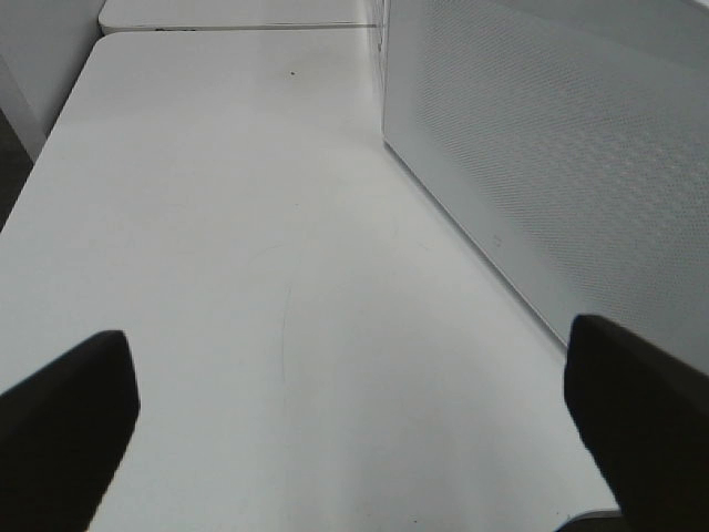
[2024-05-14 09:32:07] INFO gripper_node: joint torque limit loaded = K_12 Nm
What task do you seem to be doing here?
Unclear; the gripper is open over a bare white surface

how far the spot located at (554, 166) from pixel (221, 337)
Approximately 26.2 centimeters.

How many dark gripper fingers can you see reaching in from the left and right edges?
Two

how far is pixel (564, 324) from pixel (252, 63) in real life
Approximately 45.9 centimeters.

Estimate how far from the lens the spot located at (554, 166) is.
Approximately 34.0 centimeters.

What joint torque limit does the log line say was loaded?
K_12 Nm

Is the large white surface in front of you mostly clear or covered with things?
It is mostly clear, with only a few small marks and specks on it.

